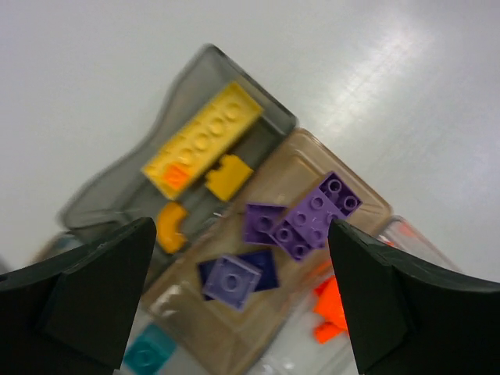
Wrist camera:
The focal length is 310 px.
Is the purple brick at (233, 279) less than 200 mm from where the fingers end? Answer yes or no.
Yes.
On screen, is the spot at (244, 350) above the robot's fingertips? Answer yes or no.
No.
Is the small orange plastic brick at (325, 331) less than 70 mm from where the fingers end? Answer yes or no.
No.
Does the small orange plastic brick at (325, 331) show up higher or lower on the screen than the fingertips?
Lower.
